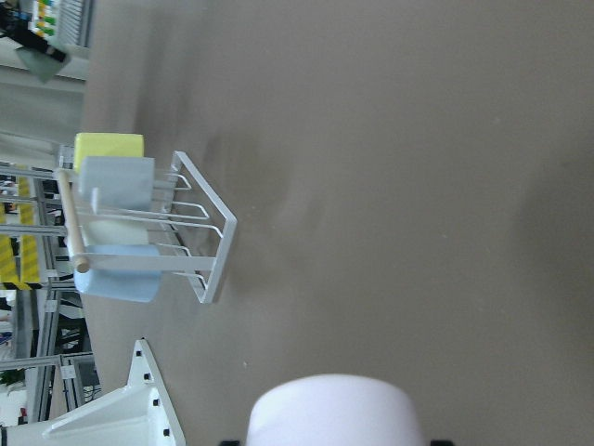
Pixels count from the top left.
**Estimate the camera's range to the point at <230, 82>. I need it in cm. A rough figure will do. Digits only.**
57

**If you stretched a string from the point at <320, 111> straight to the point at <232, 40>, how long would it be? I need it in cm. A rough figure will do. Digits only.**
24

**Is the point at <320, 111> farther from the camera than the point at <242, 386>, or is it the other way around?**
point at <242, 386>

